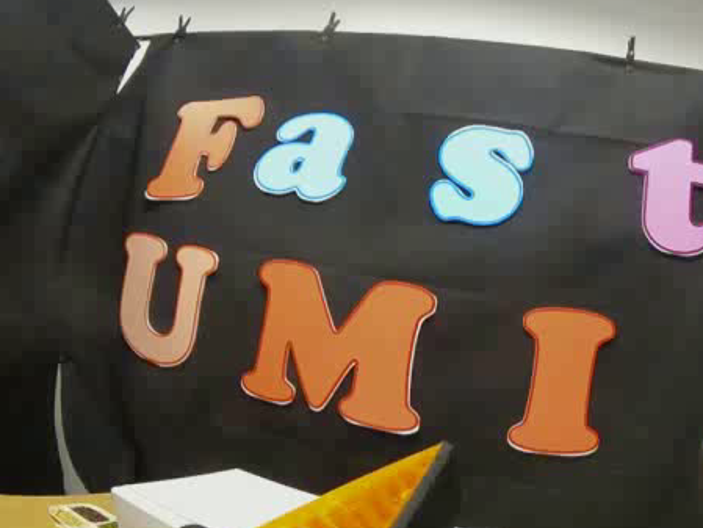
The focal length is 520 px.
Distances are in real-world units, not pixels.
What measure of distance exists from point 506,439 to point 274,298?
1.564ft

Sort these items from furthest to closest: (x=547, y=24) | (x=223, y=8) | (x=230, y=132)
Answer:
(x=223, y=8) > (x=547, y=24) > (x=230, y=132)

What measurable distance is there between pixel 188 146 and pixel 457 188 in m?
0.635

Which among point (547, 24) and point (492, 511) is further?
point (547, 24)

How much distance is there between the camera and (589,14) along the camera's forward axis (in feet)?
4.940

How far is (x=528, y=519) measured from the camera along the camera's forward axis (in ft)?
2.221

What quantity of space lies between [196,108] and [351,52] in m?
0.400

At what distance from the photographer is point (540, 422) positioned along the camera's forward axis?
0.713m

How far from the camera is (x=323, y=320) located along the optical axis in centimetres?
86.8

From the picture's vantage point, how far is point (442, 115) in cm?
92.8

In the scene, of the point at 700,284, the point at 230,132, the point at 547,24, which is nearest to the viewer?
the point at 700,284

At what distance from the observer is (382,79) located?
0.998m

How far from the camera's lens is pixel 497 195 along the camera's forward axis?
2.752 feet

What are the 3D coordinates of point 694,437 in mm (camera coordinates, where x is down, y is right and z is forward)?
(340, 510, 621)

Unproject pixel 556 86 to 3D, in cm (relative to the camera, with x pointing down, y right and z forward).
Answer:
(-40.7, 39.0, 88.3)

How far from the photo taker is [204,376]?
3.020ft

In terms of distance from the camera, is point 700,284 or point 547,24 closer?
point 700,284

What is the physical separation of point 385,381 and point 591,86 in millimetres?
751

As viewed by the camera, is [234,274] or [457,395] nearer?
[457,395]

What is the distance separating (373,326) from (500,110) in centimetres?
51.8

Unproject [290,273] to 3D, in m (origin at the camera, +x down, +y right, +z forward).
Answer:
(0.020, -0.113, 0.912)

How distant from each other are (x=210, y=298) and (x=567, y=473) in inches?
28.30

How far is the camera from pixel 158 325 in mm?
993
